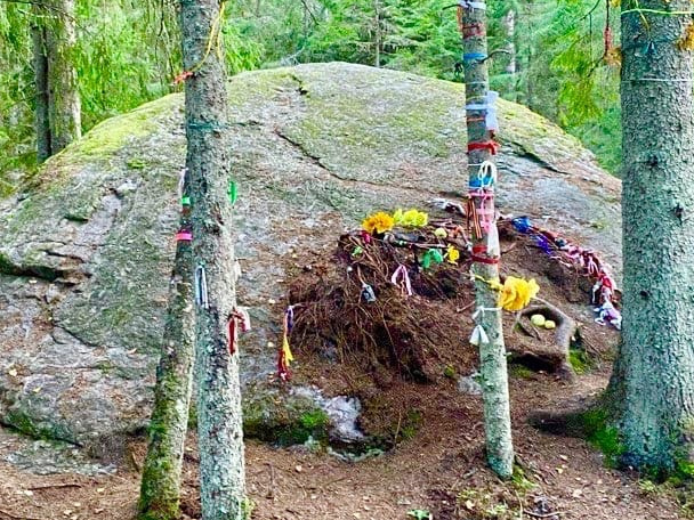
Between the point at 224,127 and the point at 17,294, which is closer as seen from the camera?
the point at 224,127

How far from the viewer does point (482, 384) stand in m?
4.77

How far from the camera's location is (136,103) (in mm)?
8487

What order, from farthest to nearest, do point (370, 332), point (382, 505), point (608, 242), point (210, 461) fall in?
1. point (608, 242)
2. point (370, 332)
3. point (382, 505)
4. point (210, 461)

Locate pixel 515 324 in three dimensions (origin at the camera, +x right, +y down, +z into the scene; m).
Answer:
(1.22, 0.47, 6.01)

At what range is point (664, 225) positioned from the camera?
15.6ft

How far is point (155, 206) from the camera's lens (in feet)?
22.2

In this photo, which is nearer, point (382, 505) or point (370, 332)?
point (382, 505)

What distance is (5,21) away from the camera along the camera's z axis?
5.75m

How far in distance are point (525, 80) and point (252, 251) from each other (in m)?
17.3

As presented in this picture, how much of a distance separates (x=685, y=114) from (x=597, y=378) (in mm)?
2020

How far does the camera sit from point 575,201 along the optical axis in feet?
24.3

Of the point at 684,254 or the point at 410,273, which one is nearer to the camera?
the point at 684,254

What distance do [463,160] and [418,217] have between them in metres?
1.61

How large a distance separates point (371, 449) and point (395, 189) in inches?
105

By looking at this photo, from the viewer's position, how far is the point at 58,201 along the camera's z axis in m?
6.90

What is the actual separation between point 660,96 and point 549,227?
7.83 ft

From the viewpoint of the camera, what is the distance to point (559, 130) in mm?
8670

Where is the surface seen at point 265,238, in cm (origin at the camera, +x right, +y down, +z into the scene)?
(-65, -17, 662)

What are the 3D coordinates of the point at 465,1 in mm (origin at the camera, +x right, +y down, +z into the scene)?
(661, -1443, 4663)

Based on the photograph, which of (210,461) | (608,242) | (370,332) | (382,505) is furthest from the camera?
(608,242)

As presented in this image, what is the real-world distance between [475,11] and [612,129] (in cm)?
1815

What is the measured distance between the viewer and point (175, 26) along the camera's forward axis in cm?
565
